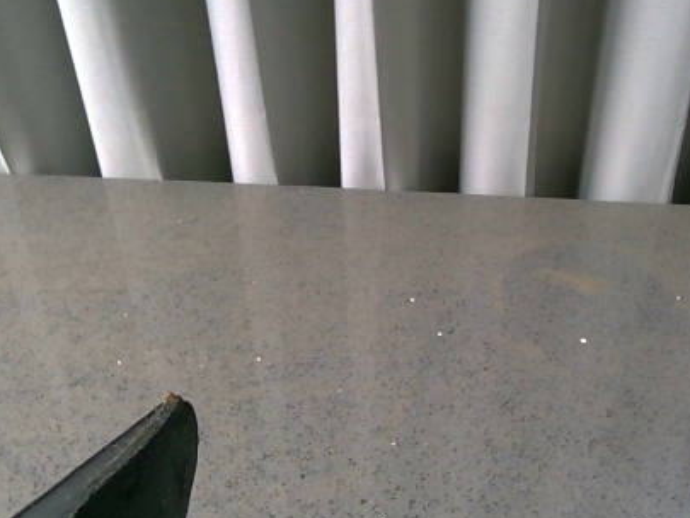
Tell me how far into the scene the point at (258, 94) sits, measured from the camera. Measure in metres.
0.696 m or so.
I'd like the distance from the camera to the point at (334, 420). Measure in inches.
Its depth is about 17.5 in.
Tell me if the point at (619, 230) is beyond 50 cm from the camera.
yes
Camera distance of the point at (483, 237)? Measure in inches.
The depth is 25.8 in.
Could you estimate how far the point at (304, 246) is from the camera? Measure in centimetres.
The camera is 65.1 cm from the point at (304, 246).
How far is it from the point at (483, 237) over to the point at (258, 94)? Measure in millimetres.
approx 267 mm
